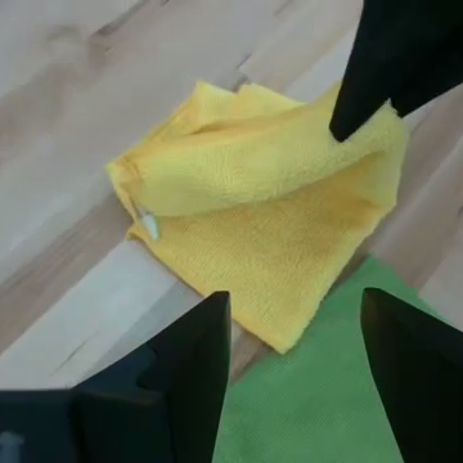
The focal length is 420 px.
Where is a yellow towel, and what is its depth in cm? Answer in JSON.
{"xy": [250, 246], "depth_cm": 27.7}
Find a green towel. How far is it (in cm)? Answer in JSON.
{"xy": [305, 416], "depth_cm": 25.6}
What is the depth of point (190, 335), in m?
0.08
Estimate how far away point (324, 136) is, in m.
0.18
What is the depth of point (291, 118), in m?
0.20
